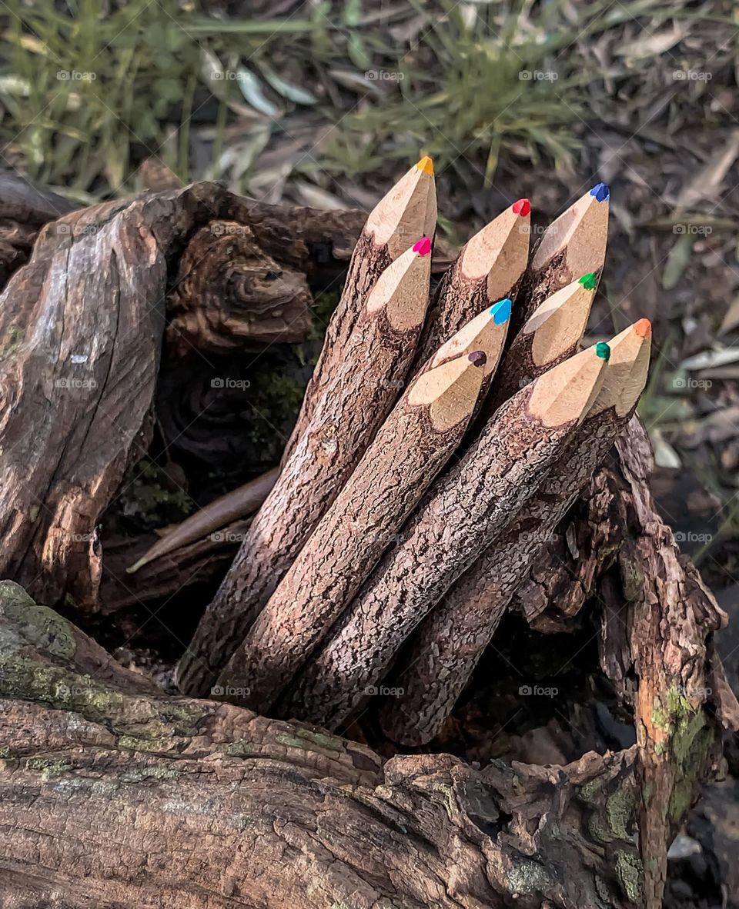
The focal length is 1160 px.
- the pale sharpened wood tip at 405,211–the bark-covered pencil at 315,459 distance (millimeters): 74
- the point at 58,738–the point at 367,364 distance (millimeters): 124
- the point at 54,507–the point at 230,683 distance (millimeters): 73
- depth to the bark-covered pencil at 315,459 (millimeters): 328
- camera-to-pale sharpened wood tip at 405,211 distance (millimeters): 301
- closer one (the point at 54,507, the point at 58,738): point at 58,738
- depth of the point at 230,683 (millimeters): 345
